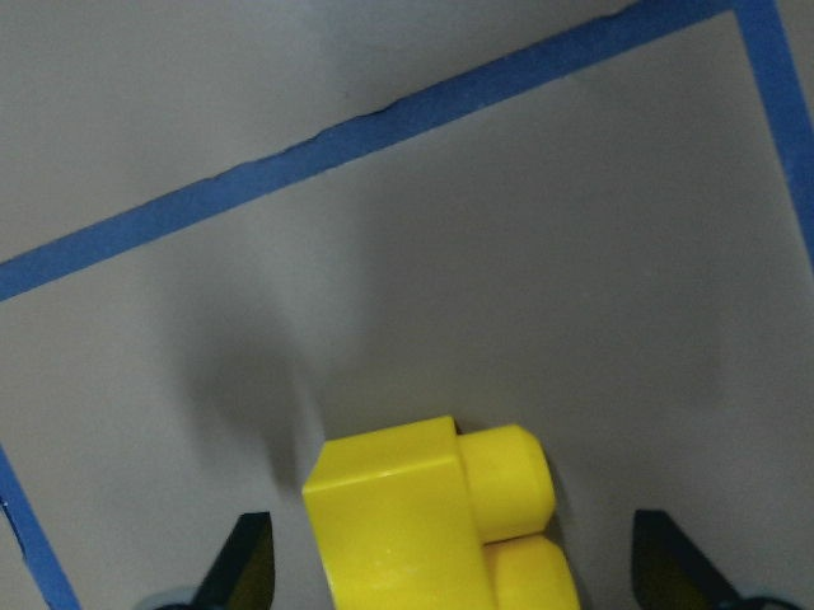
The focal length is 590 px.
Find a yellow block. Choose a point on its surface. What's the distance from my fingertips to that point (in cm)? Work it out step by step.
Where the fingertips would meet: pixel (456, 518), depth: about 16.0 cm
Yellow block: pixel (407, 521), depth: about 13.7 cm
Ahead = object depth - fingertip depth = 13.7 - 16.0 = -2.3 cm
Right of the fingertips: about -1.3 cm
Down from the fingertips: about -0.8 cm
Total distance = sqrt(ahead^2 + right^2 + down^2) = sqrt((-2.3)^2 + (-1.3)^2 + (-0.8)^2) = 2.8 cm
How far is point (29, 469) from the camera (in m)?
0.172
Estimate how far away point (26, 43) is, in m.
0.154
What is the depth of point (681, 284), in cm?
15.5
